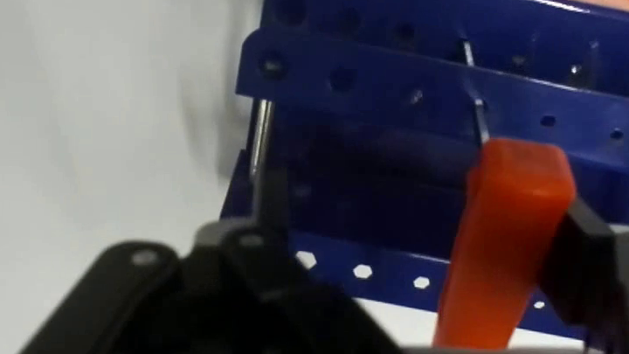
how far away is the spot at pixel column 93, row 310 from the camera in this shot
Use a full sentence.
The camera's distance to the spot at pixel column 93, row 310 comes out to 9.8 centimetres.
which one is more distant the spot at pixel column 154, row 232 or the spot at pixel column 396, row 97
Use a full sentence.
As for the spot at pixel column 154, row 232 and the spot at pixel column 396, row 97, the farther away is the spot at pixel column 154, row 232.
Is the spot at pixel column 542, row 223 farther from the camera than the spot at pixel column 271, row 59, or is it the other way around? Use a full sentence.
Of the spot at pixel column 542, row 223 and the spot at pixel column 271, row 59, the more remote from the camera is the spot at pixel column 271, row 59.
